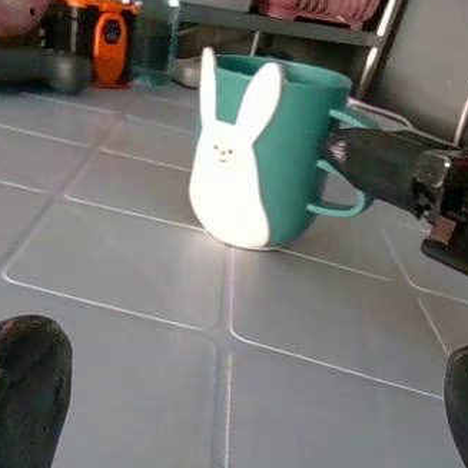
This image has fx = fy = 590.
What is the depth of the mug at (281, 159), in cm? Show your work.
Actual span ≈ 10.4 cm
Edge pixels: (273, 248), (290, 62)
Span in pixels = √((290 - 273)² + (248 - 62)²) = 187 px
Depth = focal length × actual span / span in pixels = 590 × 10.4 / 187 = 32.8 cm
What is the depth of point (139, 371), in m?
0.227
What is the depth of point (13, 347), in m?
0.084
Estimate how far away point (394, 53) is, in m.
1.014
